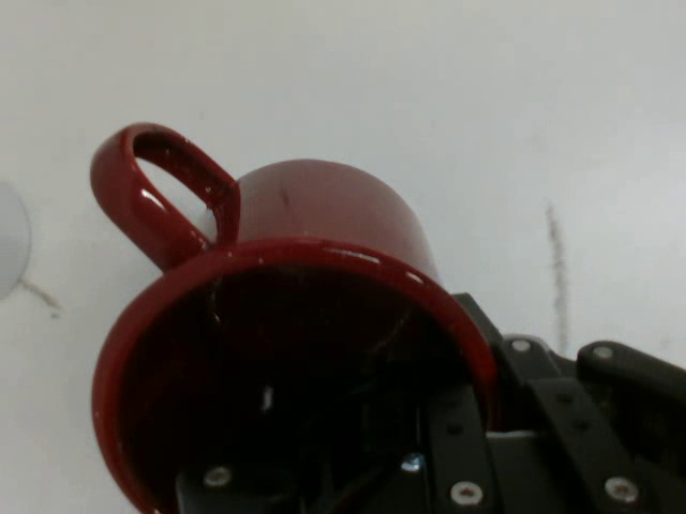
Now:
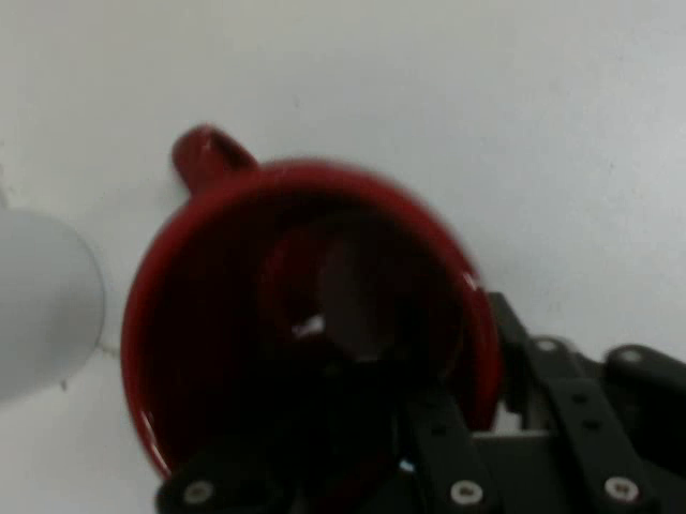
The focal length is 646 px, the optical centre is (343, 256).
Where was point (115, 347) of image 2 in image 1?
[33, 285]
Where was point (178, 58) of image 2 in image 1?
[116, 71]
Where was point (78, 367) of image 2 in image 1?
[1, 297]
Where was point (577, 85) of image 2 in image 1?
[400, 138]
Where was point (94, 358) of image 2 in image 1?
[17, 292]
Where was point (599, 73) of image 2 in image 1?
[416, 132]
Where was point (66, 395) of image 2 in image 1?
out of view
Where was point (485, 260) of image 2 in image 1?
hidden
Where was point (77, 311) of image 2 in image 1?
[7, 252]
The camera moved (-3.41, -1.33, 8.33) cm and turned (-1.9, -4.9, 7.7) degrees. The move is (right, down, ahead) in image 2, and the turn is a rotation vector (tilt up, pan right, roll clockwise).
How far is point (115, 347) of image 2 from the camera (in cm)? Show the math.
In image 1: (33, 285)
Lens distortion: small
Corrected for the turn = (33, 285) rotated by (1.9, 4.9, -7.7) degrees = (104, 299)
Disparity in y = 299 − 347 = -48 px
Pixels from centre = 299 − 256 = 43 px
Depth = (focal length × move down − pixels from centre × move ahead) ÷ disparity = (646 × (-1.33) − 43 × 8.33) ÷ (-48) = (-859.18 − 358.19) ÷ (-48) = -1217.37 ÷ (-48) = 25.4 cm
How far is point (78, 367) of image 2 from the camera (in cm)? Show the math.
In image 1: (1, 297)
Lens distortion: small
Corrected for the turn = (1, 297) rotated by (1.9, 4.9, -7.7) degrees = (76, 314)
Disparity in y = 314 − 367 = -53 px
Pixels from centre = 314 − 256 = 58 px
Depth = (focal length × move down − pixels from centre × move ahead) ÷ disparity = (646 × (-1.33) − 58 × 8.33) ÷ (-53) = (-859.18 − 483.14) ÷ (-53) = -1342.32 ÷ (-53) = 25.3 cm
